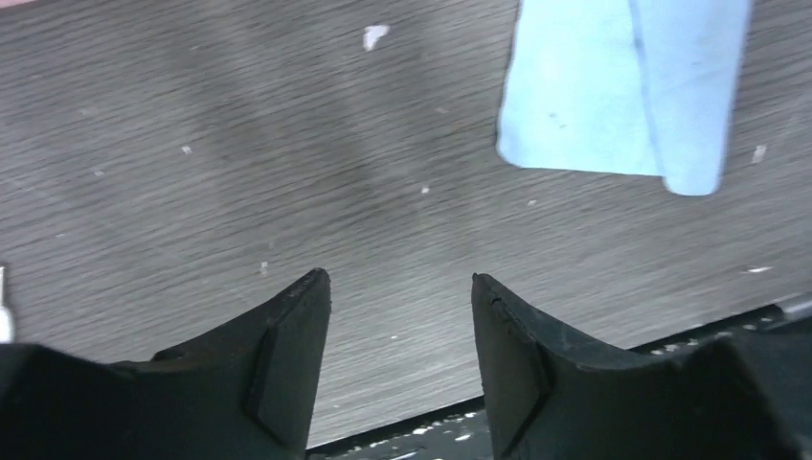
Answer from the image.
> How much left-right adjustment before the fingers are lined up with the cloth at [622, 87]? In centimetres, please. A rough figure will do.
right by 9
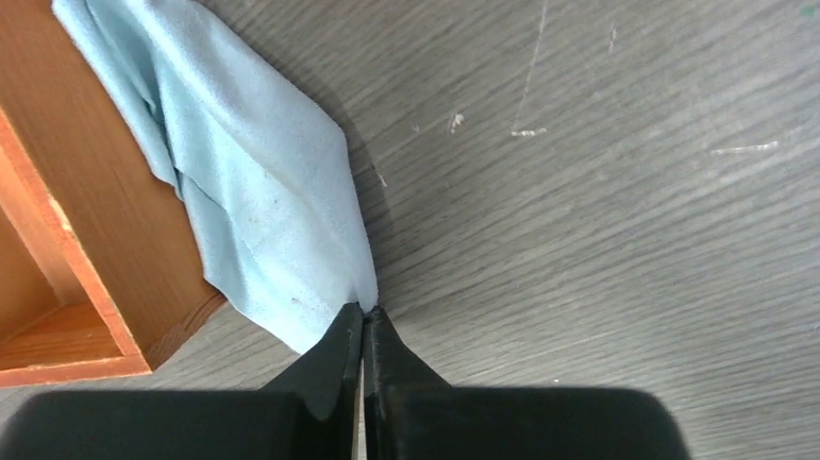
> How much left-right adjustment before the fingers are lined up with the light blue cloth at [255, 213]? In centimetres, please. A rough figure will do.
left by 3
